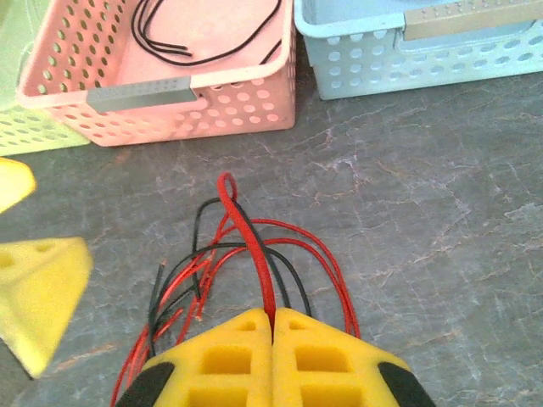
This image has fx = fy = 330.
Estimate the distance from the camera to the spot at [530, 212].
about 21.8cm
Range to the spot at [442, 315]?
about 20.8cm
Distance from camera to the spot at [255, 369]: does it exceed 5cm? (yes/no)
yes
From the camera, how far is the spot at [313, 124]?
about 28.0cm
